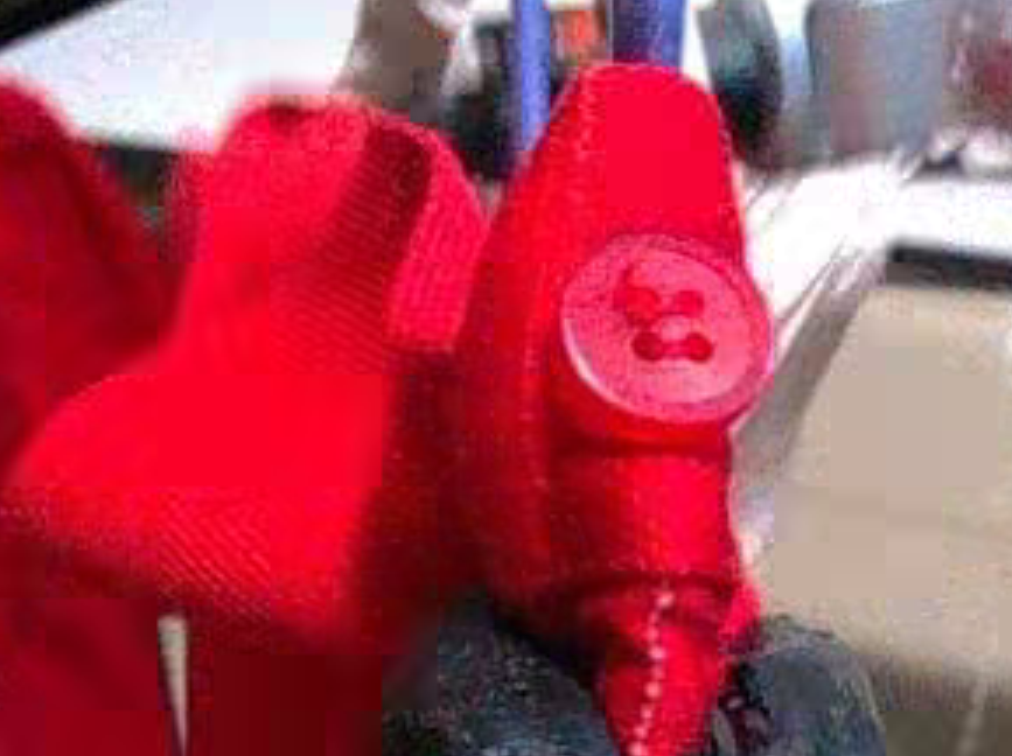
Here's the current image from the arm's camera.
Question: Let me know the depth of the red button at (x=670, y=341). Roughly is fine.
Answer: 3 in

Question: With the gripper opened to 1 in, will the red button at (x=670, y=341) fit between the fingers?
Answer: yep

